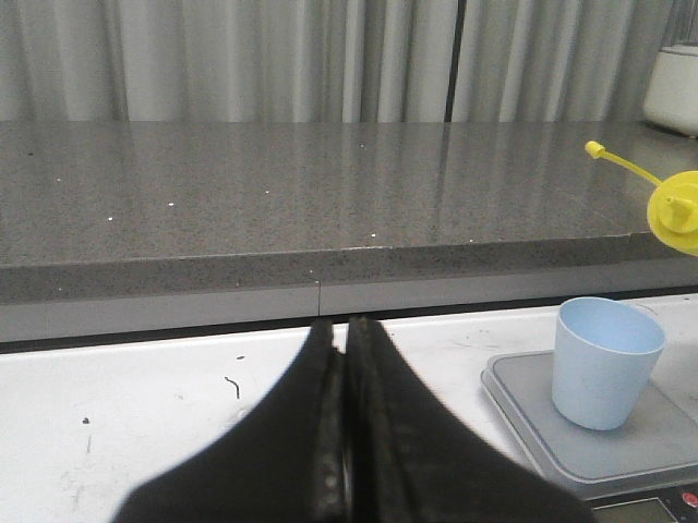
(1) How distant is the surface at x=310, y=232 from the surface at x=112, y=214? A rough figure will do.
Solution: roughly 0.24 m
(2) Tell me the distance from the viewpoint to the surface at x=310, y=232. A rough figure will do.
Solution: roughly 0.61 m
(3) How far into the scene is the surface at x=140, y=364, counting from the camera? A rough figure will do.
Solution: roughly 0.53 m
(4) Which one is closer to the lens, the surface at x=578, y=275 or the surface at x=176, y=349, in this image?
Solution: the surface at x=176, y=349
